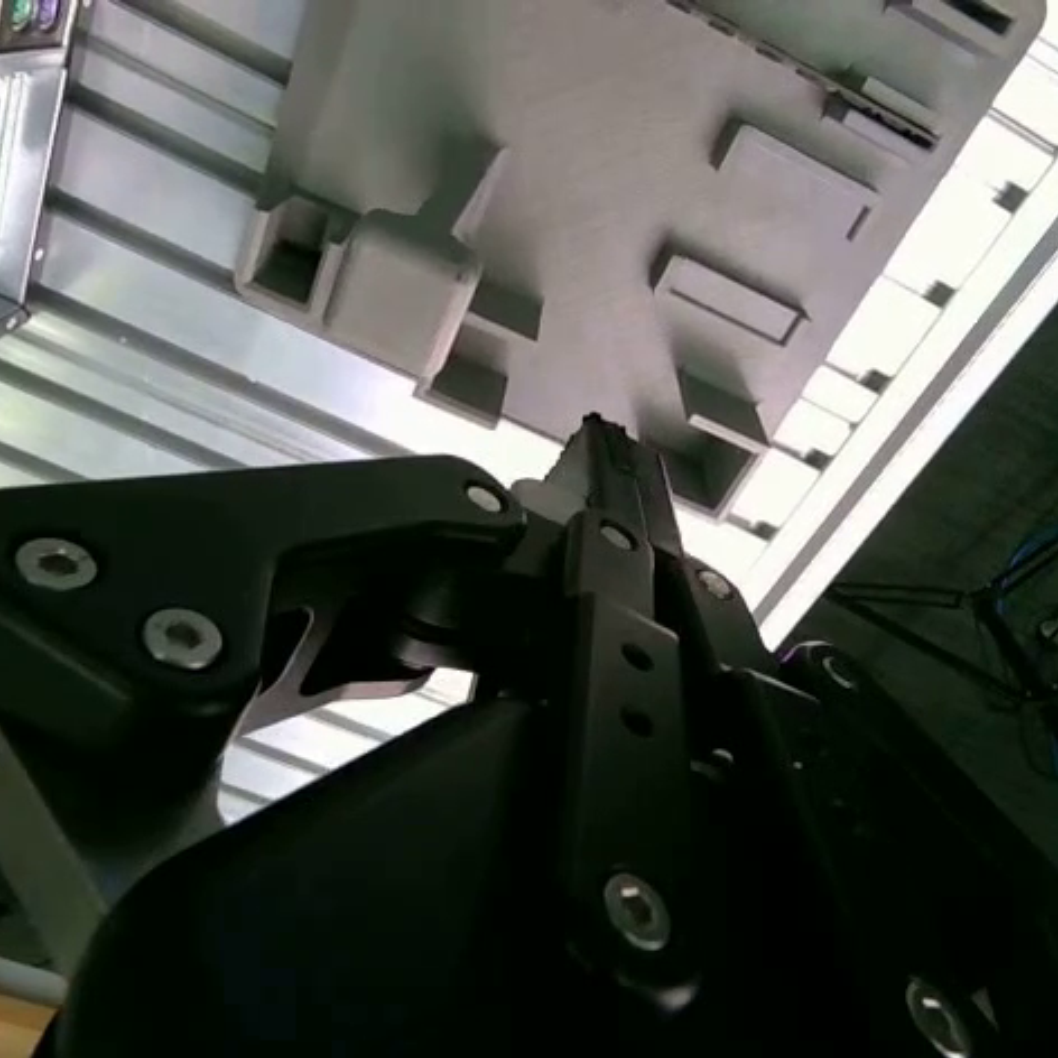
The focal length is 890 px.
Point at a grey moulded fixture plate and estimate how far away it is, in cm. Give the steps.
Location: (628, 211)
Opposite edges: (301, 36), (887, 261)
Size in the image = √((887 - 301)² + (261 - 36)²) = 628 px
Physical size ≈ 21.7 cm
Distance from the camera = focal length × physical size / size in the image = 890 × 21.7 / 628 = 30.8 cm
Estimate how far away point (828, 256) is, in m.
0.320
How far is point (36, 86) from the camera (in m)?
0.297
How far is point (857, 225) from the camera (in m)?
0.304
